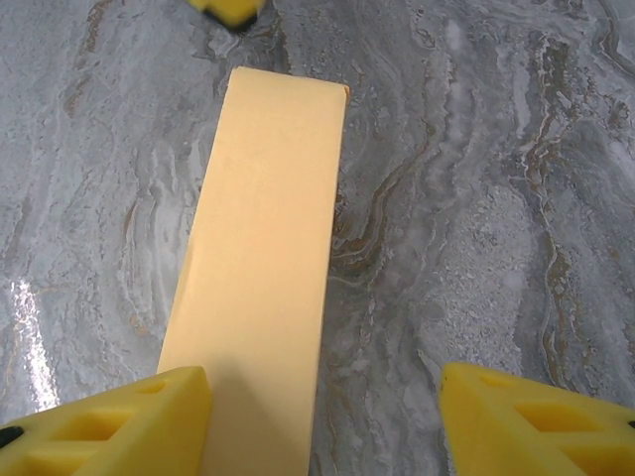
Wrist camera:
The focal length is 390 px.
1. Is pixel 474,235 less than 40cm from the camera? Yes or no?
Yes.
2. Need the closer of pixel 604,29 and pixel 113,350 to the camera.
Pixel 113,350.
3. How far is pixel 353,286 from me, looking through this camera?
21.8cm.
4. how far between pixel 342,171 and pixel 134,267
13.4cm.
